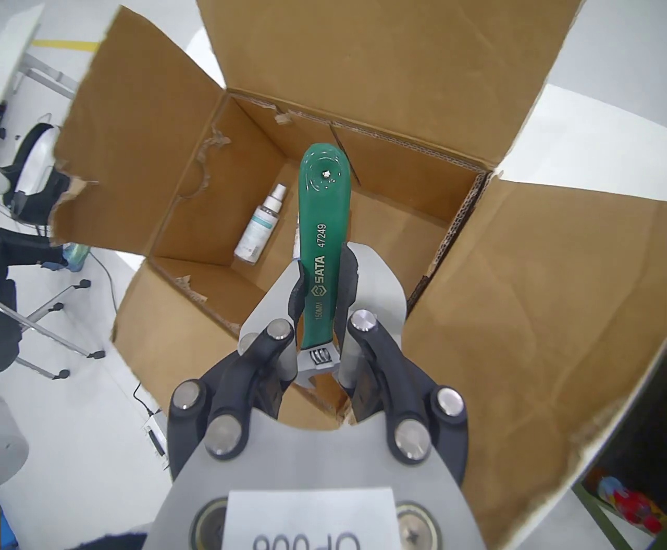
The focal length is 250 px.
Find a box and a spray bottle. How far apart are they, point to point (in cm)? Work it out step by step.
Box: at (235, 155), depth ≈ 34.5 cm
Spray bottle: at (260, 224), depth ≈ 40.5 cm
Difference across the image ≈ 8.8 cm
Depth difference = 40.5 − 34.5 = 6.0 cm
Distance = √(difference across the image² + depth difference²) = √(8.8² + 6.0²) = 10.7 cm
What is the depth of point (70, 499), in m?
1.559
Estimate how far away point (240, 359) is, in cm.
7.8
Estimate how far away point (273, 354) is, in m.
0.081
